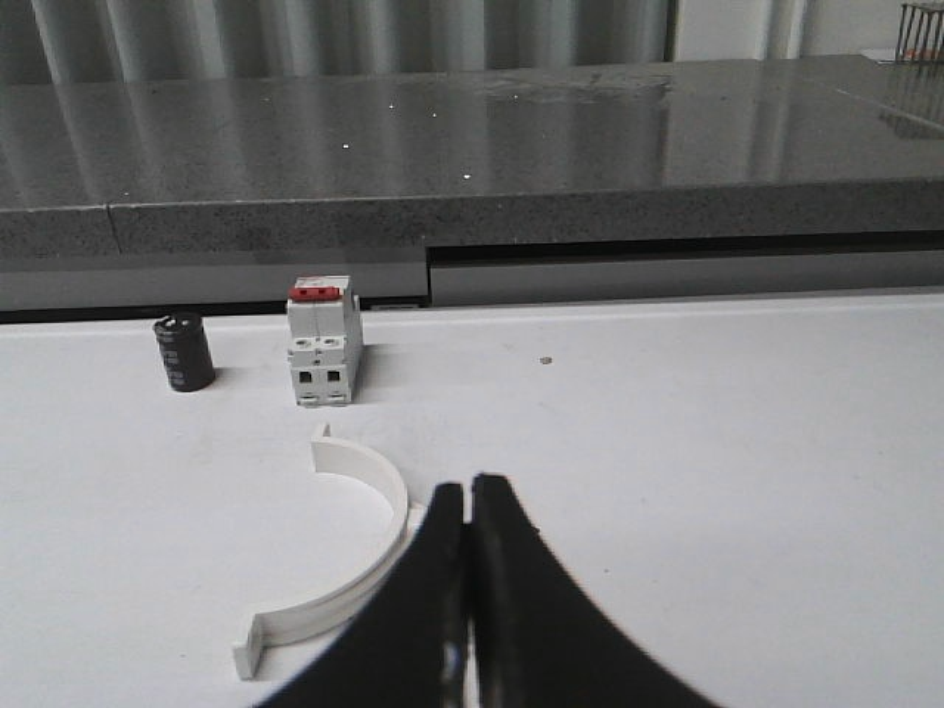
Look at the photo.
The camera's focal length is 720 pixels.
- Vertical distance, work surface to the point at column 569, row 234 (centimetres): 6.4
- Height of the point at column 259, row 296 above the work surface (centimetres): 1.6
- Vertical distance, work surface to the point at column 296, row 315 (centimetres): 6.0
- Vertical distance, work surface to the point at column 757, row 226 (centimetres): 6.3
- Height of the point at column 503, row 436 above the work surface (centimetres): 0.0
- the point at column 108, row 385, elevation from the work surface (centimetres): 0.0
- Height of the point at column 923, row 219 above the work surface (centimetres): 6.3
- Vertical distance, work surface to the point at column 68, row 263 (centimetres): 4.9
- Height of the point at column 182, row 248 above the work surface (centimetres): 6.4
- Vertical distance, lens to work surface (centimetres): 26.1
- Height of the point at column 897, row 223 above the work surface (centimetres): 6.1
